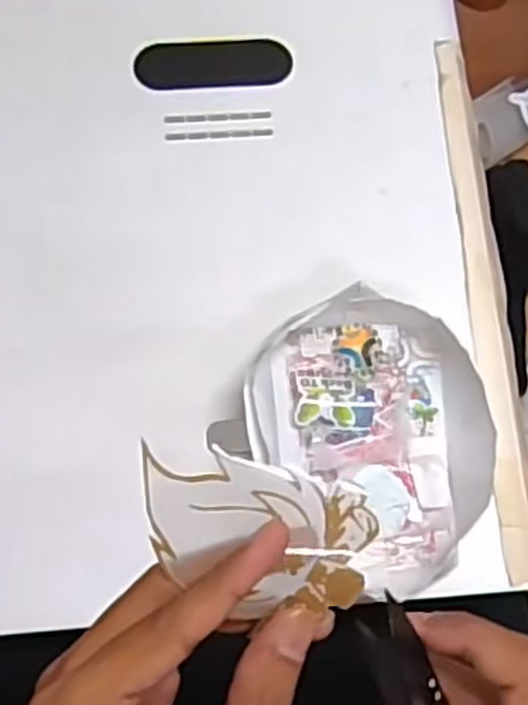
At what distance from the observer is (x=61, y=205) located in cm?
64.1

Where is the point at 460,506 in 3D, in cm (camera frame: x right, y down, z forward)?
(13.5, 10.5, 56.3)

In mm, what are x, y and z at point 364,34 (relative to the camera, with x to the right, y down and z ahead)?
(81, -251, 692)

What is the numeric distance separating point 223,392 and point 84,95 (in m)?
0.263

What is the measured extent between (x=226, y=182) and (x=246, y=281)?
83 mm

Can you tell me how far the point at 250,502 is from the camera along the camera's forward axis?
27.2 cm

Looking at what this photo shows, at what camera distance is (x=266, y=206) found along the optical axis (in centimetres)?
64.4

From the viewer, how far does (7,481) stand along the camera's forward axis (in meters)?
0.568

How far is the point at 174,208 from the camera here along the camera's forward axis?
2.115 feet

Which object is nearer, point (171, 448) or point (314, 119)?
point (171, 448)

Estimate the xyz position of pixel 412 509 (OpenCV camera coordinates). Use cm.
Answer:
(10.1, 10.6, 55.8)

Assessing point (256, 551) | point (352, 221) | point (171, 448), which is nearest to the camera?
point (256, 551)

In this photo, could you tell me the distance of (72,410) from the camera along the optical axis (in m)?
0.591

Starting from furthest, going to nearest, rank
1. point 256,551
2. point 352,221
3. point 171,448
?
1. point 352,221
2. point 171,448
3. point 256,551

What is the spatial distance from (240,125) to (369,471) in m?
0.289

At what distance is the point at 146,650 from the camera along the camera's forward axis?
0.828 ft

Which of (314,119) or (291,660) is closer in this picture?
(291,660)

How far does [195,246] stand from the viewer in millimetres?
634

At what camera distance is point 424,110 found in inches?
26.43

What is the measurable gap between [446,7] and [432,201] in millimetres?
178

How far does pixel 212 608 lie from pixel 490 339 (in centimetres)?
40.9

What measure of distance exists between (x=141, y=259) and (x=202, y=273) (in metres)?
0.047
